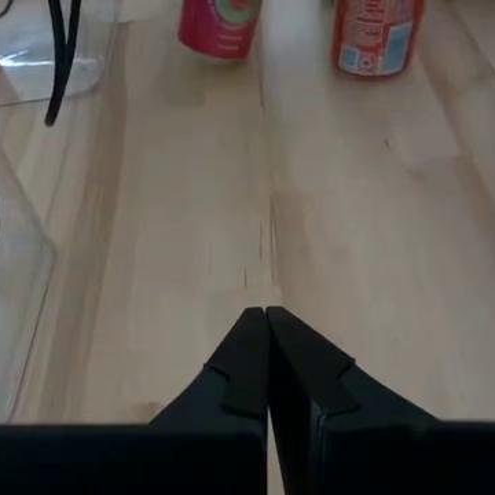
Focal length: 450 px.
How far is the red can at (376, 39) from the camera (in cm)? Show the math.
Physical size ≈ 6.2 cm
Opposite edges: (333, 39), (415, 39)
Size in pixels = 415 − 333 = 82 px
Distance from the camera = focal length × physical size / size in pixels = 450 × 6.2 / 82 = 34.0 cm
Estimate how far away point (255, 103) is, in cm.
36.5
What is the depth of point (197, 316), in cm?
26.5
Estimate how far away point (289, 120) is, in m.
0.35
